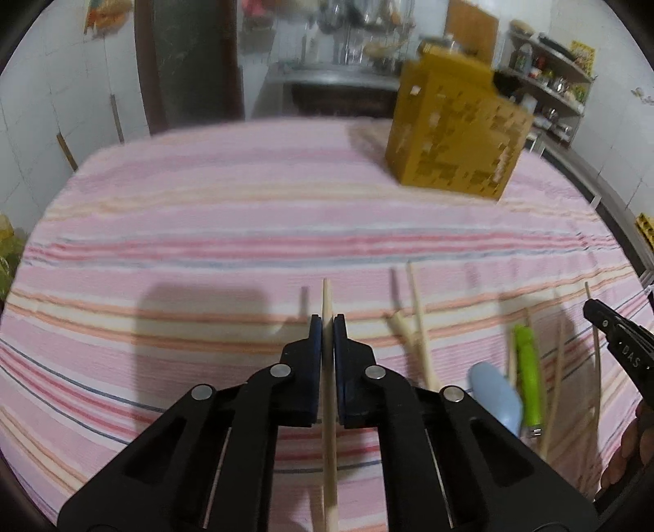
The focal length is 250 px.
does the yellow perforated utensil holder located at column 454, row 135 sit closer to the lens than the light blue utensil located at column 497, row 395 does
No

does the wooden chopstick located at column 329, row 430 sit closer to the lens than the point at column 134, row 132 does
Yes

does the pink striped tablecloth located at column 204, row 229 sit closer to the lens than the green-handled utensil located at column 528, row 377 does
No

